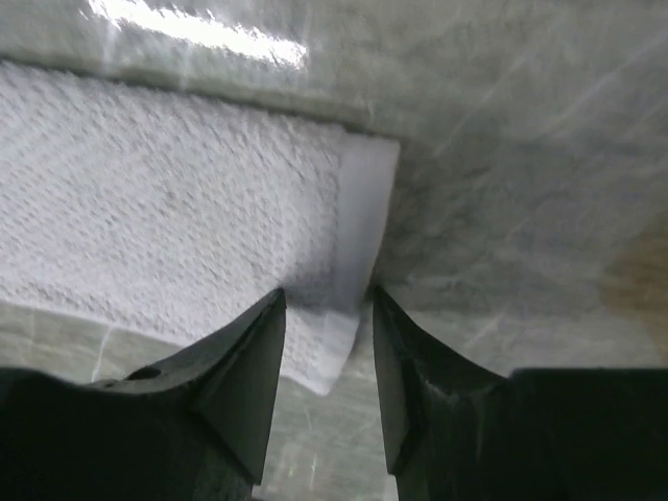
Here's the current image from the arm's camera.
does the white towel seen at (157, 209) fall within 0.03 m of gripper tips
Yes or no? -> No
